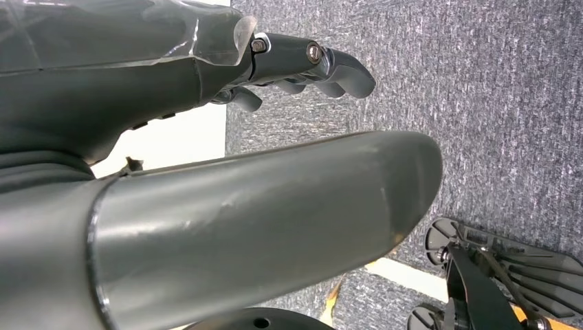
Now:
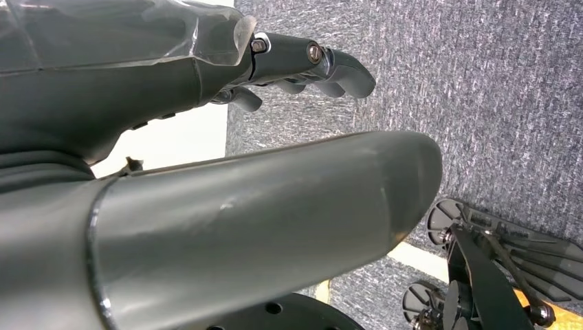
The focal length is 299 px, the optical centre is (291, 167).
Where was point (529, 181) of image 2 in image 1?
[519, 196]
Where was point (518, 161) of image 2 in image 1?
[507, 177]
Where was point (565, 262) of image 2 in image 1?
[564, 276]
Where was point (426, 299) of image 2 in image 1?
[431, 323]
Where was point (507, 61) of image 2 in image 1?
[486, 83]
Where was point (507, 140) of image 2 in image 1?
[494, 157]
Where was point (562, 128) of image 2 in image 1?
[543, 144]
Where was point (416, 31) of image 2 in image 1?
[400, 60]
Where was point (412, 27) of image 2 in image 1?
[395, 56]
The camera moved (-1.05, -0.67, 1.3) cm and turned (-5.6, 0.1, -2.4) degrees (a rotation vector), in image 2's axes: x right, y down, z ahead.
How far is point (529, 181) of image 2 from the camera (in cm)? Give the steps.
Same point in image 1: (519, 196)
Lens distortion: small
With the camera's turn undone = (519, 196) rotated by (5.6, -0.1, 2.4) degrees = (516, 176)
Parallax in x = 516 - 529 = -13 px
Pixels from centre = 516 - 291 = 225 px
Depth = (focal length * move right - pixels from centre * move ahead) / parallax = (299 * (-1.05) - 225 * 1.3) / (-13) = (-313.95 - 292.5) / (-13) = -606.45 / (-13) = 46.7 cm
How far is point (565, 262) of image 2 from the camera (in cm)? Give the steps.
Same point in image 1: (564, 276)
Lens distortion: small
With the camera's turn undone = (564, 276) rotated by (5.6, -0.1, 2.4) degrees = (550, 255)
Parallax in x = 550 - 565 = -15 px
Pixels from centre = 550 - 291 = 259 px
Depth = (focal length * move right - pixels from centre * move ahead) / parallax = (299 * (-1.05) - 259 * 1.3) / (-15) = (-313.95 - 336.7) / (-15) = -650.65 / (-15) = 43.4 cm
